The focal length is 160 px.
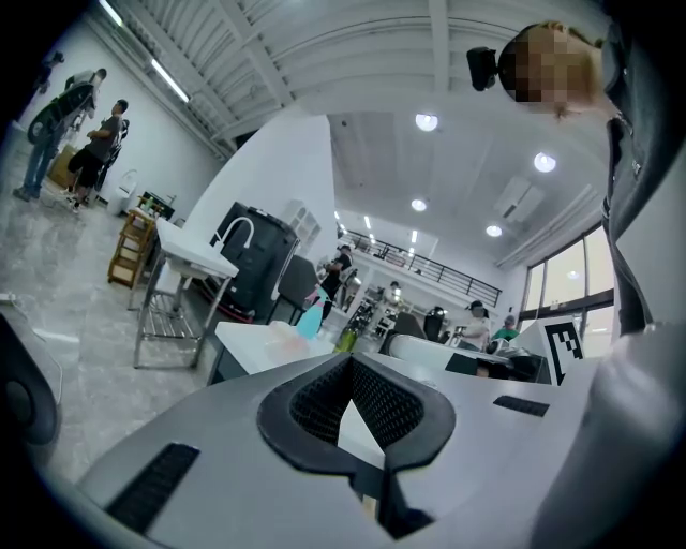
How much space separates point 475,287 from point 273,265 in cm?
685.3

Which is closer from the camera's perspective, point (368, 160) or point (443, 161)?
point (443, 161)

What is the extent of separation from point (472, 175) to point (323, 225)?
16.639ft

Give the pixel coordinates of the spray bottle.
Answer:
(311,317)

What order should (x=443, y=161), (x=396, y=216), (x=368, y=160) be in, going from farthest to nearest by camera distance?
(x=396, y=216) → (x=368, y=160) → (x=443, y=161)

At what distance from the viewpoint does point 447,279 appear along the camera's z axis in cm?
585.1

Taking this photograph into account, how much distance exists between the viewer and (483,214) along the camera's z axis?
15.902 ft

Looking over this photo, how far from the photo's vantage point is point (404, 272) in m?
6.222

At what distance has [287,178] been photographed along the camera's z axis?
236.3cm

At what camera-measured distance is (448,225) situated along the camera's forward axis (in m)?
6.030

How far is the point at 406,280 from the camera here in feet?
20.346

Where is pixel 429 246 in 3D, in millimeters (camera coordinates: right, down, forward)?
(3487, -1179, 6550)

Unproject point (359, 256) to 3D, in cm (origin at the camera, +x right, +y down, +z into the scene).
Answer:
(46.4, -68.7, 668.0)

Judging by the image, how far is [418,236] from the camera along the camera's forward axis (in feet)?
22.029

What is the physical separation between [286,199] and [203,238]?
1717 millimetres

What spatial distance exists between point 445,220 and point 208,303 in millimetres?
7617

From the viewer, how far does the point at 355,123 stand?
4275 mm

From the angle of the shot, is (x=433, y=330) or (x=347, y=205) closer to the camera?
(x=433, y=330)
